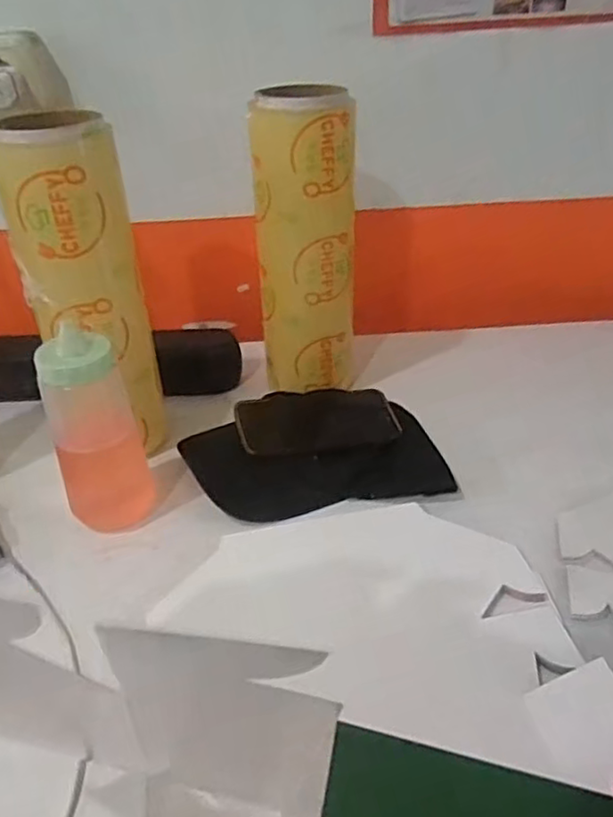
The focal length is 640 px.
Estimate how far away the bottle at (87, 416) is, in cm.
52.9
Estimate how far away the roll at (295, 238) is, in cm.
64.0
